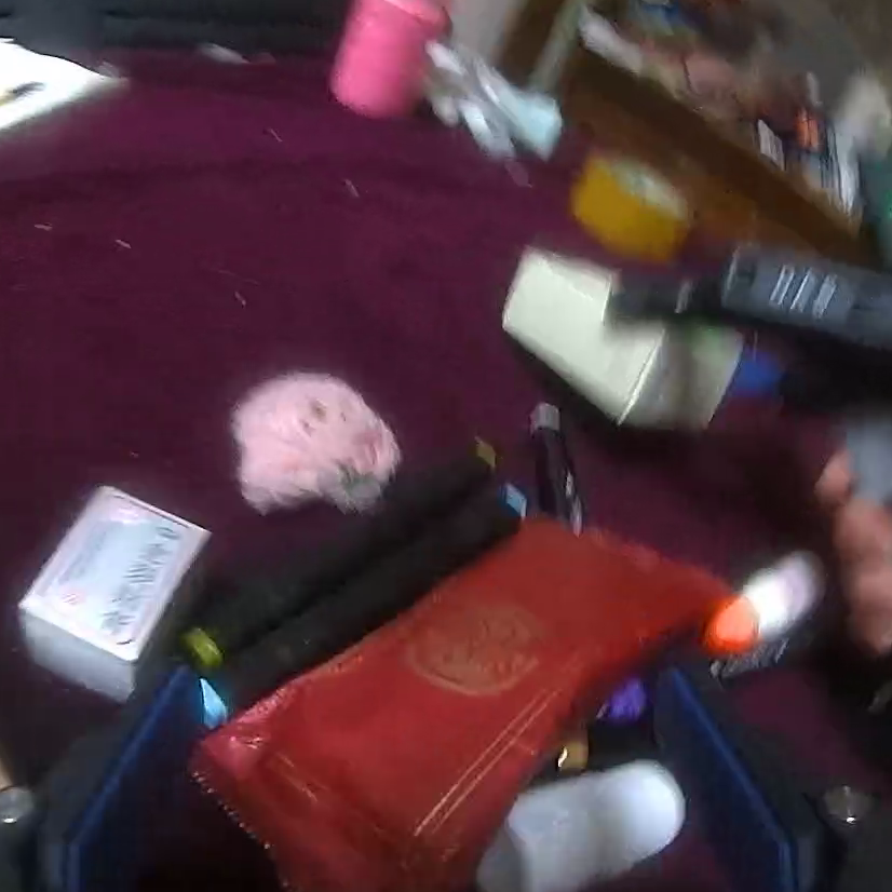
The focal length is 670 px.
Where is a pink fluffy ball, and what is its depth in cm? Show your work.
Location: (313, 435)
Edge pixels: (232, 443), (397, 439)
Apparent size = √((397 - 232)² + (443 - 439)²) = 165 px
Real size ≈ 6.2 cm
Depth = focal length × real size / apparent size = 670 × 6.2 / 165 = 25.2 cm
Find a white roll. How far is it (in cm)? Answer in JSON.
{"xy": [583, 824], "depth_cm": 16.7}
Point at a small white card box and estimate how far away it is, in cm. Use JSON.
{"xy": [112, 578], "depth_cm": 15.8}
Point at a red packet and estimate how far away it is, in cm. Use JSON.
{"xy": [464, 675], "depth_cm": 16.8}
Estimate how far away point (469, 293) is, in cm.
39.4
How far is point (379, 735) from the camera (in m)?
0.151
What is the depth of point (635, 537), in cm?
29.8
